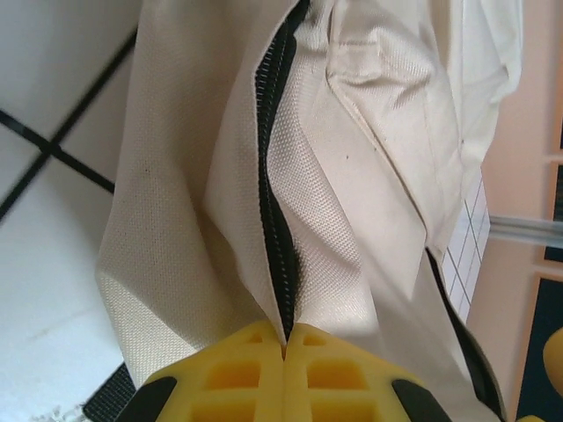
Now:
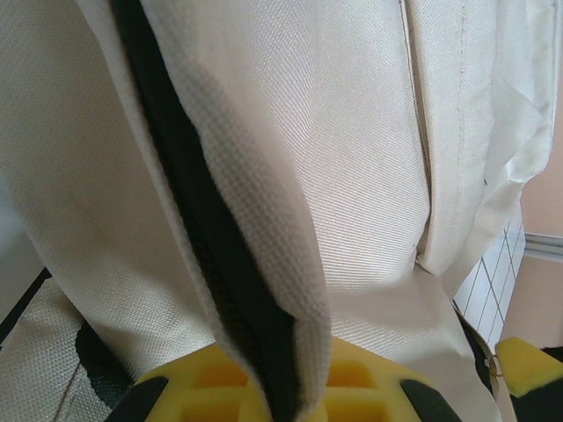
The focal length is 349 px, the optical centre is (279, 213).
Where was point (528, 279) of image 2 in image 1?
[493, 259]
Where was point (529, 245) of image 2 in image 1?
[493, 227]
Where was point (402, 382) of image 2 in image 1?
on the gripper
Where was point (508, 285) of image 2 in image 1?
[474, 268]
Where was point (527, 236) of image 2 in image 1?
[492, 218]
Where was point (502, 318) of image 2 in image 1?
[469, 300]
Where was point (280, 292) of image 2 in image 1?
moved
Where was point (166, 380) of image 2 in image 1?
on the gripper
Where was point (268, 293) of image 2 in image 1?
moved
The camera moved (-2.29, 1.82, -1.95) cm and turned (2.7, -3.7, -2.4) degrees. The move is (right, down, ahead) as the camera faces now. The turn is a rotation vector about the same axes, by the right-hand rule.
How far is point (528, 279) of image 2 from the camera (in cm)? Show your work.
Match in image 1: (493, 259)
Lens distortion: small
With the camera's turn undone = (493, 259) rotated by (-2.7, 3.7, 2.4) degrees = (525, 288)
Parallax in y = 288 - 279 = 9 px, too small to triangulate
Depth ≈ 79.1 cm
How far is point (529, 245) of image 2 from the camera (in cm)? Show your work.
Match in image 1: (493, 227)
Lens distortion: small
With the camera's turn undone = (493, 227) rotated by (-2.7, 3.7, 2.4) degrees = (525, 254)
Parallax in y = 254 - 245 = 9 px, too small to triangulate
Depth ≈ 81.0 cm
